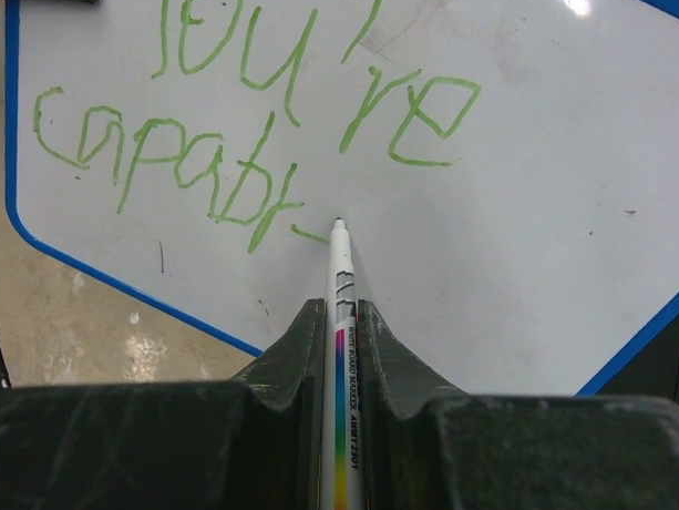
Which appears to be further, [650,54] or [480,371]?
[480,371]

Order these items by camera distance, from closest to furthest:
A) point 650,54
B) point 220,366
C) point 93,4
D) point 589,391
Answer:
point 650,54
point 93,4
point 589,391
point 220,366

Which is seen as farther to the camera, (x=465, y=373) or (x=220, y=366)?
(x=220, y=366)

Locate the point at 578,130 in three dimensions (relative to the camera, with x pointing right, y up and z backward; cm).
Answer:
(8.5, 4.4, -15.3)

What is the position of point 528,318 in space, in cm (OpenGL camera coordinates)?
(8.0, -2.7, -18.2)

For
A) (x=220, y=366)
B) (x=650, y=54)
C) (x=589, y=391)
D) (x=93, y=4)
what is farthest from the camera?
(x=220, y=366)

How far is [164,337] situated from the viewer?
396mm

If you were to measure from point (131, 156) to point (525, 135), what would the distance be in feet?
0.543

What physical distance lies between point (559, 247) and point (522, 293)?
24mm

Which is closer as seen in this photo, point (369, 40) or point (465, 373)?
point (369, 40)

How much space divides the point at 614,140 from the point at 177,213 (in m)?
0.181

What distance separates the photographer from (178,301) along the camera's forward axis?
22.0cm

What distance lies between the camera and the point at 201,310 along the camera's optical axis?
0.220m

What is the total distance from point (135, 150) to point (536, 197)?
0.170 meters

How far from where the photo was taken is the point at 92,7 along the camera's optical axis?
0.551ft

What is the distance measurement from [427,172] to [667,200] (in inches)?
3.45

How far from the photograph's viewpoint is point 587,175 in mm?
158

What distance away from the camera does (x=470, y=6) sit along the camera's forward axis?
14.5 centimetres

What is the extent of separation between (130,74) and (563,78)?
166mm

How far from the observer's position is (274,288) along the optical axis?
20.5 cm

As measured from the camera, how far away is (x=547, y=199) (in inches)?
6.44

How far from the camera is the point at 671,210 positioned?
156mm

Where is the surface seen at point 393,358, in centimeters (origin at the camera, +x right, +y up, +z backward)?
(1.2, -2.2, -9.3)
